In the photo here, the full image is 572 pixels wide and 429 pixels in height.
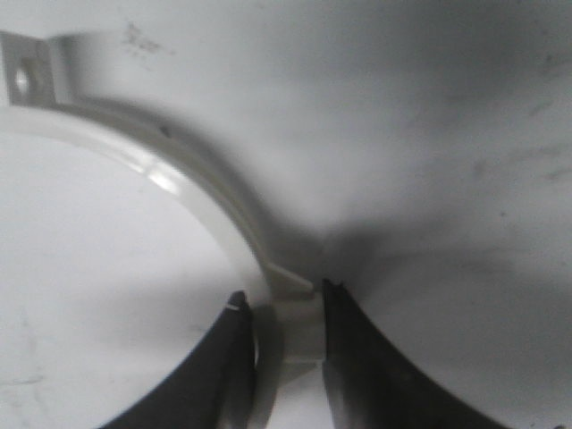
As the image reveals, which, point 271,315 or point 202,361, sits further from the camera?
point 271,315

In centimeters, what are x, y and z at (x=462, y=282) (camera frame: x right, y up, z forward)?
(5.2, -2.3, 12.9)

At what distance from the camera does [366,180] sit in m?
0.123

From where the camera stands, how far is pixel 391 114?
11.9 cm

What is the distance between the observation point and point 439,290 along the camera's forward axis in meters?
0.130

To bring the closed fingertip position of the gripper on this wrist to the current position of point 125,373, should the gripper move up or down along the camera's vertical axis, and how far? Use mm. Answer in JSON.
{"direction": "down", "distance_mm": 23}

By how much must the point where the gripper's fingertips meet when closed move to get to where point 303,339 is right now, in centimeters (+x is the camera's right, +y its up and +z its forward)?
(0.2, -0.1, -0.8)

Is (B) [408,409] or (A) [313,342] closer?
(B) [408,409]

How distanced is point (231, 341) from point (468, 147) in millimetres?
81

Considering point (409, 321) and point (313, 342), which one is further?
point (409, 321)

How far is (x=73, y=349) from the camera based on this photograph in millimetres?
143

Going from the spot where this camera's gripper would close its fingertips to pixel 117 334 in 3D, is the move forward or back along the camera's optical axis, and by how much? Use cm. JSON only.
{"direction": "forward", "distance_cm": 2.4}

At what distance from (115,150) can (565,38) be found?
11.4 cm

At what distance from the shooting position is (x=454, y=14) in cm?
11.2

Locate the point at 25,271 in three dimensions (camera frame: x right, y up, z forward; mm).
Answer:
(-79, -21, 136)

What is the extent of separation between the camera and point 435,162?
0.121 metres

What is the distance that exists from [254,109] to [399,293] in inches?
2.69

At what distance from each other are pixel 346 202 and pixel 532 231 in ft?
0.172

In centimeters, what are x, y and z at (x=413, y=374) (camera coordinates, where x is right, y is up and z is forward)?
(2.2, -2.9, 7.5)

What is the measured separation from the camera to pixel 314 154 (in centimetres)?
12.2

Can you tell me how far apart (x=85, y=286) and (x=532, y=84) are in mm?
139

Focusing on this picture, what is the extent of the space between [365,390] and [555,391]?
0.099 metres

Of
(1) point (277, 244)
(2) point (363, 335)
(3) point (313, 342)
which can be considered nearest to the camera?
(2) point (363, 335)

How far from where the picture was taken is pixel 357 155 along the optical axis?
12.2cm

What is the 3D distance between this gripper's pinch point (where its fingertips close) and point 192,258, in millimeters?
37

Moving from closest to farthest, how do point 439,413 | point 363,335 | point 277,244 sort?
point 439,413, point 363,335, point 277,244

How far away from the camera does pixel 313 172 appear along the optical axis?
123mm
